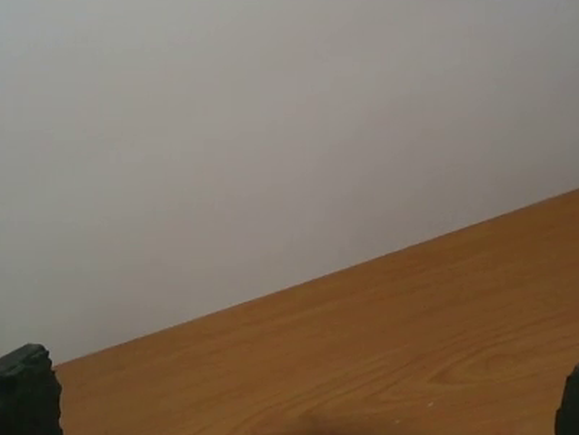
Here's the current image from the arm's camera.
Distance of the spot at 358,422 from the lens? Roughly is fine. Answer: 57 cm
Report the depth value at the spot at 449,38. Roughly is fine. Answer: 54 cm
Figure out whether the spot at 471,291 or the spot at 130,389 is nearer the camera. Answer: the spot at 471,291
Estimate the camera's range to the spot at 403,253. Roughly is fine. Answer: 71 cm
